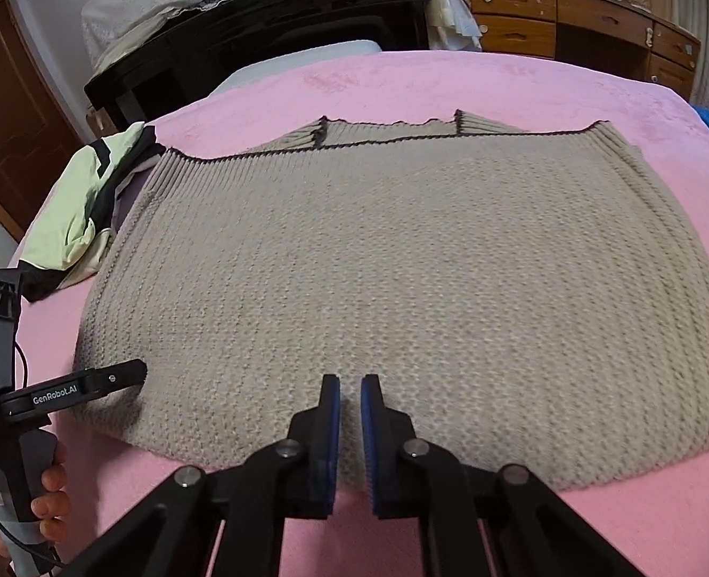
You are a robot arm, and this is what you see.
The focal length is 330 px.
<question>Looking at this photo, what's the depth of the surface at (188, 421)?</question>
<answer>Around 0.165 metres.</answer>
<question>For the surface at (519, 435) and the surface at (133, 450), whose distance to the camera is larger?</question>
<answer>The surface at (133, 450).</answer>
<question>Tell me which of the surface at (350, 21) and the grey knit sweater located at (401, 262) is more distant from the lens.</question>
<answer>The surface at (350, 21).</answer>
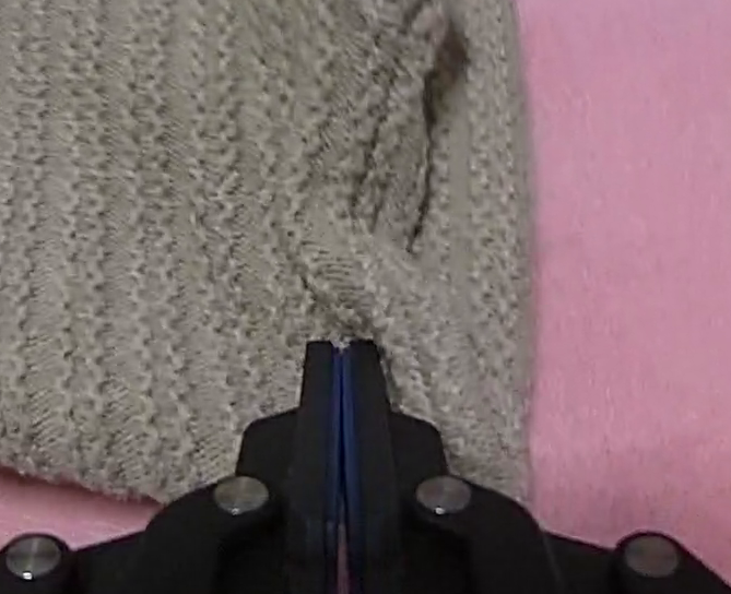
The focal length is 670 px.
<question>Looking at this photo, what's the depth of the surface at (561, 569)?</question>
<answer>Around 0.074 metres.</answer>
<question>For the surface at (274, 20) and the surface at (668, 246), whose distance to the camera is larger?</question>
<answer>The surface at (668, 246).</answer>
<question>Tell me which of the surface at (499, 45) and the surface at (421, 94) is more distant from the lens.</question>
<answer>The surface at (499, 45).</answer>
